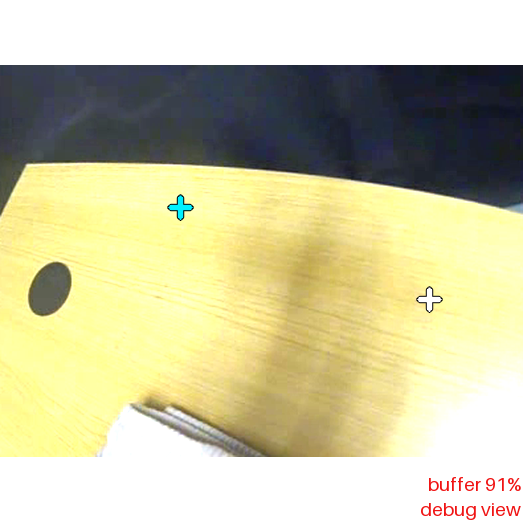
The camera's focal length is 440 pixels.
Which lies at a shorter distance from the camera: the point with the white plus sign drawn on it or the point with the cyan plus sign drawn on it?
The point with the white plus sign drawn on it.
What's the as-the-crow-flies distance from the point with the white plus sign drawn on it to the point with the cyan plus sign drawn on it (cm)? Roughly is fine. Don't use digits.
Twenty-two centimetres.
